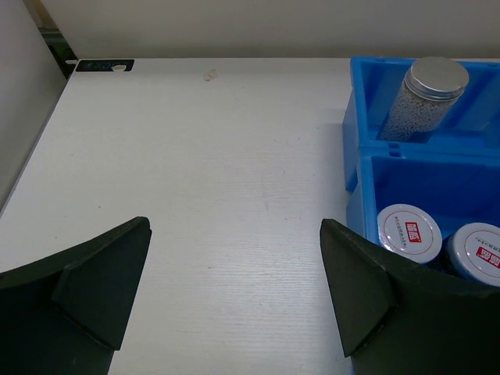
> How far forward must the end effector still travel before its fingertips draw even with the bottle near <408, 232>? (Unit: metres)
0.071 m.
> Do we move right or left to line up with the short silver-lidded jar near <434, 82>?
Right.
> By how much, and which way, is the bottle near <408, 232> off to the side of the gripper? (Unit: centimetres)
16.0 cm right.
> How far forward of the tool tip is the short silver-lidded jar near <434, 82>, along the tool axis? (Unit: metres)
0.204 m.
